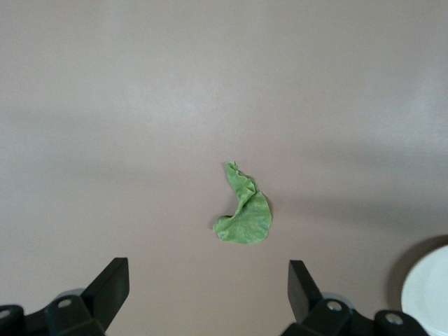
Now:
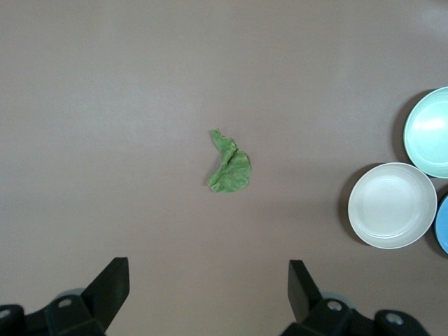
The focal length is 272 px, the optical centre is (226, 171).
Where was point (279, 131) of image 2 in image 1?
[317, 174]
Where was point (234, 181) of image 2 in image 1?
[248, 231]
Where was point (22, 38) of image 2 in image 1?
[13, 27]
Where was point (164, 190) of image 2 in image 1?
[162, 228]
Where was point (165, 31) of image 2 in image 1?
[179, 27]
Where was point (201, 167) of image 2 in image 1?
[208, 207]
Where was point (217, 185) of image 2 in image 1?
[225, 232]
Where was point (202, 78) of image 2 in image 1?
[221, 93]
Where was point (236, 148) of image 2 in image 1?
[255, 191]
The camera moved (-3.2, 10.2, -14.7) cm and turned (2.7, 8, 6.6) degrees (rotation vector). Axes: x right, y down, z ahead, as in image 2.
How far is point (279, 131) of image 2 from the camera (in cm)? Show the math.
Same point in image 1: (317, 174)
Lens distortion: small
Without the rotation = (317, 174) rotated by (-2.7, -8, -6.6) degrees = (277, 179)
Parallax in y = 179 − 131 = 48 px
Pixels from centre = 179 − 171 = 8 px
Depth = (focal length × move down − pixels from centre × move ahead) ÷ parallax = (272 × 10.2 − 8 × (-14.7)) ÷ 48 = (2774.4 − (-117.6)) ÷ 48 = 2892 ÷ 48 = 60.2 cm
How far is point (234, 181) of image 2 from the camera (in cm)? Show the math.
Same point in image 1: (248, 231)
Lens distortion: small
Without the rotation = (248, 231) rotated by (-2.7, -8, -6.6) degrees = (218, 244)
Parallax in y = 244 − 181 = 63 px
Pixels from centre = 244 − 171 = 73 px
Depth = (focal length × move down − pixels from centre × move ahead) ÷ parallax = (272 × 10.2 − 73 × (-14.7)) ÷ 63 = (2774.4 − (-1073.1)) ÷ 63 = 3847.5 ÷ 63 = 61.1 cm
